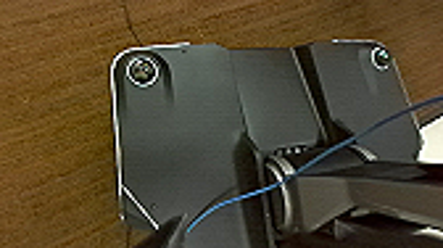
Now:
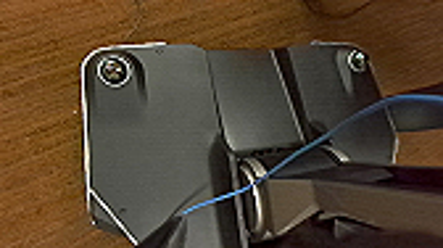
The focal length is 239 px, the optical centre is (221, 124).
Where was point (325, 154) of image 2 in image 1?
[351, 152]
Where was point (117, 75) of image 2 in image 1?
[145, 75]
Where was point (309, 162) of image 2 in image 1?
[337, 160]
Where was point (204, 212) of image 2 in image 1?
[230, 209]
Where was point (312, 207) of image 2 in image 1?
[345, 204]
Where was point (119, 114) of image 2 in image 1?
[148, 113]
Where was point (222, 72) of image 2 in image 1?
[245, 71]
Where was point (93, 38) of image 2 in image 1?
[114, 38]
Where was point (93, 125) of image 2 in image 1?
[123, 125]
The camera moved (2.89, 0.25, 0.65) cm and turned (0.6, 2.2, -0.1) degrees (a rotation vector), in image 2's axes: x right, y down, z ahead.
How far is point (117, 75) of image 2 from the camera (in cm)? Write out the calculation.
Match in image 1: (145, 75)
Lens distortion: small
Without the rotation = (145, 75) rotated by (-0.6, -2.2, 0.1) degrees = (135, 77)
Shift in x = 135 − 117 = 18 px
Pixels from centre = 135 − 221 = -86 px
Depth = (focal length × move right − pixels from centre × move ahead) / shift = (239 × 2.89 − (-86) × 0.65) / 18 = (690.71 − (-55.9)) / 18 = 746.61 / 18 = 41.5 cm
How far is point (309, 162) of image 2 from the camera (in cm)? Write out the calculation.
Match in image 1: (337, 160)
Lens distortion: small
Without the rotation = (337, 160) rotated by (-0.6, -2.2, 0.1) degrees = (326, 162)
Shift in x = 326 − 309 = 17 px
Pixels from centre = 326 − 221 = 105 px
Depth = (focal length × move right − pixels from centre × move ahead) / shift = (239 × 2.89 − 105 × 0.65) / 17 = (690.71 − 68.25) / 17 = 622.46 / 17 = 36.6 cm
